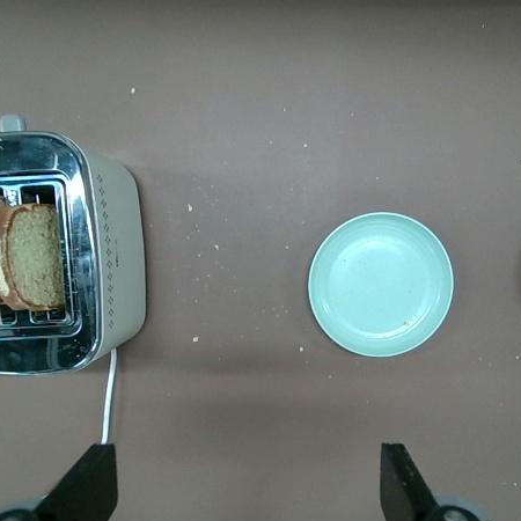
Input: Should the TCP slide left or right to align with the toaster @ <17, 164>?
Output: It's left for the toaster.
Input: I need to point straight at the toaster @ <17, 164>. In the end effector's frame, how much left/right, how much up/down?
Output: It's 24.9 cm left and 15.4 cm up.
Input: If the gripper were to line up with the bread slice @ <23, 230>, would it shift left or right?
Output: Left, judging by the image.
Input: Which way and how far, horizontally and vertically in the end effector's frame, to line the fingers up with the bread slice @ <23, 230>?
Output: Move 23.4 cm left and 8.8 cm up.
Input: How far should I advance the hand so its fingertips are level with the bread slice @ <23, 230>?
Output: 27.1 cm.
